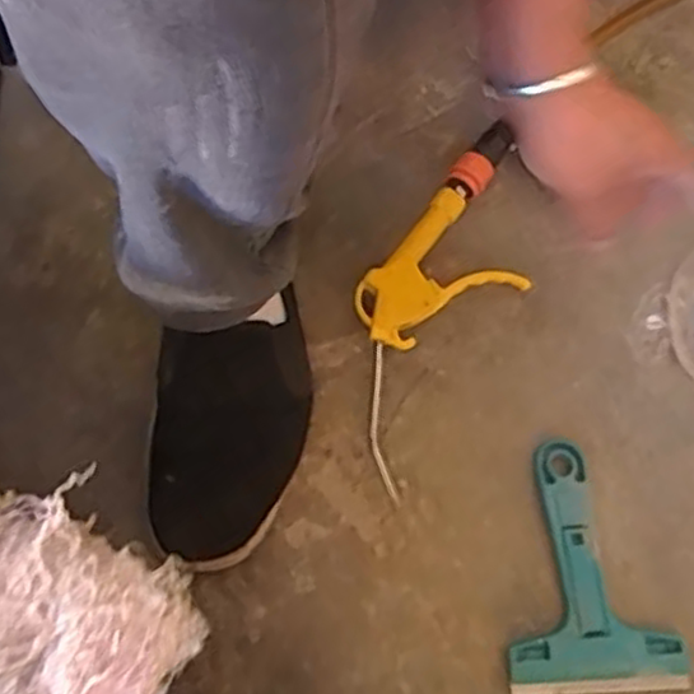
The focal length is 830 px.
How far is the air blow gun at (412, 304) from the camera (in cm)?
58.4
